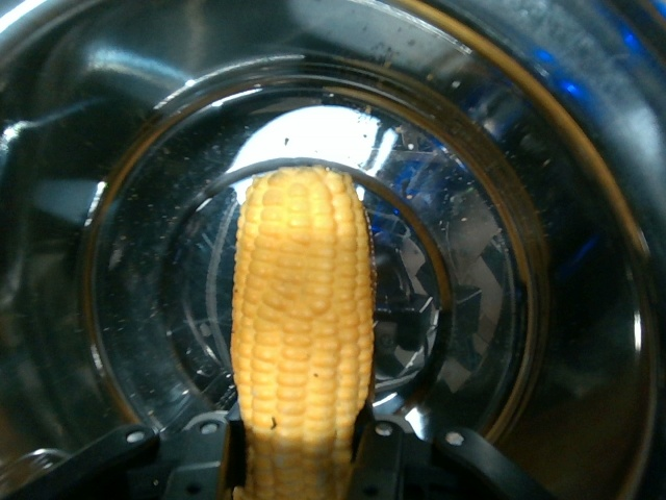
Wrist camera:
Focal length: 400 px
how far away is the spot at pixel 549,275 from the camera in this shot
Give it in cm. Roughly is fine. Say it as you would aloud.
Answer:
Eighteen centimetres
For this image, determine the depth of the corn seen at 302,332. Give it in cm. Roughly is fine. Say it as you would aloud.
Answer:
Eleven centimetres
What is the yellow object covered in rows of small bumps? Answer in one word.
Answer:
Corn.
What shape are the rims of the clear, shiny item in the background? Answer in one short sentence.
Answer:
The rims are round, forming circles one inside another.
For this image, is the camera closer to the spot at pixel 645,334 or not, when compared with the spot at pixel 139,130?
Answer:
Yes
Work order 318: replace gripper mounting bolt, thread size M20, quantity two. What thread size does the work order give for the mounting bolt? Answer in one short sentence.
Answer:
The work order gives a thread size of M20.
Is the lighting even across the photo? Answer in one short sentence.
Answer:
No, there are bright reflections near the middle while other areas are dark.
